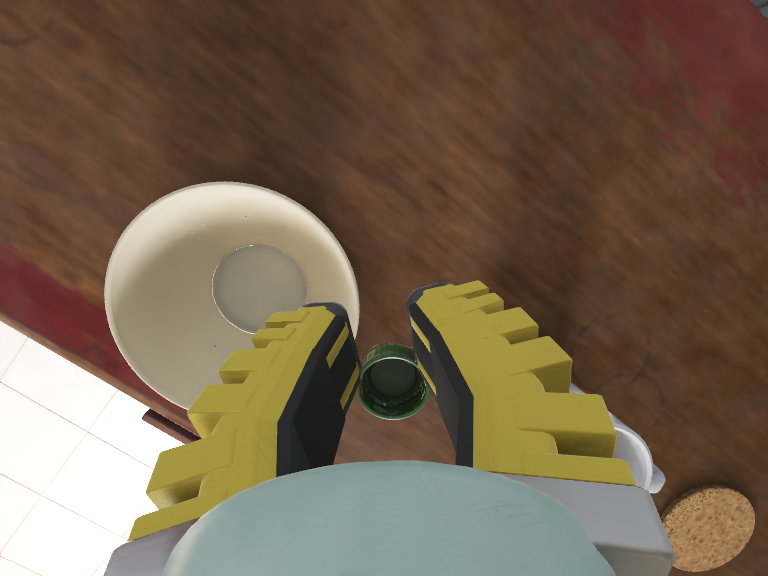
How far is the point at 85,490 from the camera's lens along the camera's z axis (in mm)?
1221

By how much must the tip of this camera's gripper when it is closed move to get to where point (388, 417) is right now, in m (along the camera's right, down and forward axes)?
(0.002, 0.027, 0.016)

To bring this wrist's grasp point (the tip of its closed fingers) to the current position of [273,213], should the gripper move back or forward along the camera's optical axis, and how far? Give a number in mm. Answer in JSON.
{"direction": "forward", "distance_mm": 122}

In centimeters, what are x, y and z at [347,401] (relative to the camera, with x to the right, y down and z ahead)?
(-1.2, 3.7, 11.5)

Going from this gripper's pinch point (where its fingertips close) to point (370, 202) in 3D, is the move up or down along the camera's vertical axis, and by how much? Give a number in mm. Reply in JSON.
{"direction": "up", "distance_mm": 86}

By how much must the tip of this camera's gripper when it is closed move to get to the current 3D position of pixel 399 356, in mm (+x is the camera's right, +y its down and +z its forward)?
(6, 3, 8)

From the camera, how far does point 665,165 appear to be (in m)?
0.283

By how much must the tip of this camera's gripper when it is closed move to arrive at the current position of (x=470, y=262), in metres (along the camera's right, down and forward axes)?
(0.070, -0.041, 0.172)

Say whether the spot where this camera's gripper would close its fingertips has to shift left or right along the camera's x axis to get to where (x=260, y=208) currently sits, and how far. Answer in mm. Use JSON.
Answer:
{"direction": "left", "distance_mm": 81}

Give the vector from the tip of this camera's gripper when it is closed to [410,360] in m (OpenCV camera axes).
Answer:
(0.009, 0.005, 0.008)

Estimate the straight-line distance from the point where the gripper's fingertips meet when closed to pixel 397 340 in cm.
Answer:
18.4

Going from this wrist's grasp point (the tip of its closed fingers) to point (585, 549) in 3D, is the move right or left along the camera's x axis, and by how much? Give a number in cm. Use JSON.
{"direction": "right", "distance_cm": 2.4}

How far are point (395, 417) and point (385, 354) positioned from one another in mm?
26

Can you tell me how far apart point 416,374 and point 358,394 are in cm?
2.3

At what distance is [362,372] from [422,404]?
0.083ft

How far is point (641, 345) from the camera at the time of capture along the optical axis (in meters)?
0.314

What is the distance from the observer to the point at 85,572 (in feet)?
4.229

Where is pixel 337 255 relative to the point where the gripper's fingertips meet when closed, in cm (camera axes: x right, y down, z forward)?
(-2.9, -4.1, 11.1)

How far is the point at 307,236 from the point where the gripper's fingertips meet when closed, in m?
0.151

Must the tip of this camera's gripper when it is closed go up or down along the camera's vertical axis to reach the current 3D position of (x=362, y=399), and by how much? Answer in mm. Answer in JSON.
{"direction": "down", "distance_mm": 20}
